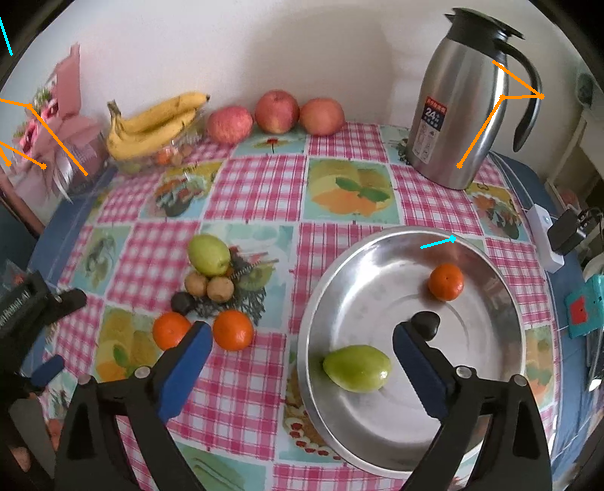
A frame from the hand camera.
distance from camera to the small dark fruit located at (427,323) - 17.7 centimeters.
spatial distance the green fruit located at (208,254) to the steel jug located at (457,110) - 33.1 centimeters.
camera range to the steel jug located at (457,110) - 19.0 centimeters.
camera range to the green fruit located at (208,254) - 20.9 centimeters.
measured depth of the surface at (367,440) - 14.2 centimeters.
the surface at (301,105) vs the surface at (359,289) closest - The surface at (359,289).
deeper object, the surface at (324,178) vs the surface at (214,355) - The surface at (324,178).
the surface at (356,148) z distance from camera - 32.6 centimeters.
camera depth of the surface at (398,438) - 14.5 centimeters.
